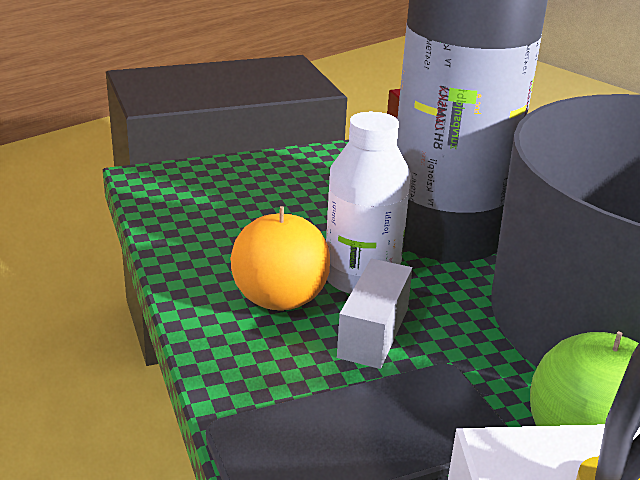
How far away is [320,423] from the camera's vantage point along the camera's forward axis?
0.445 m

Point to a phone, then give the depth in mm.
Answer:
[355, 430], 442 mm

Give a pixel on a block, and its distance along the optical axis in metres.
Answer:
[374,313], 0.490 metres

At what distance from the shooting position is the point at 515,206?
497 millimetres

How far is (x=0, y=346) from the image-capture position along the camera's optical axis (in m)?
1.901

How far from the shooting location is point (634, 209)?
0.617 metres

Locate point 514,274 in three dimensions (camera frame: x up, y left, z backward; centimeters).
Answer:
(-2.1, -11.6, -50.7)

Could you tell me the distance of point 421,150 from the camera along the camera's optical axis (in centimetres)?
57.1

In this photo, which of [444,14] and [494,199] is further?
[494,199]

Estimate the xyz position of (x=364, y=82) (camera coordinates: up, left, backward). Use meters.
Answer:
(0.633, -0.179, -3.422)

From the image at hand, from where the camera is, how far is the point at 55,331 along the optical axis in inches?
77.01

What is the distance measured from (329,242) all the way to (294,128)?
45.53 inches

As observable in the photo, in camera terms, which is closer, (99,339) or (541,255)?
(541,255)

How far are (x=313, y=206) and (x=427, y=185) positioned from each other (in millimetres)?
116

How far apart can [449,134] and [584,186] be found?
0.396 ft

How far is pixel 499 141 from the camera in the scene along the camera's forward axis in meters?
0.559

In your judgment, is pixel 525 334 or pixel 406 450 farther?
pixel 525 334

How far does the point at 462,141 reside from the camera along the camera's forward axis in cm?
55.5

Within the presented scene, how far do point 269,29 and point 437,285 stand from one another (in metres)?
2.949
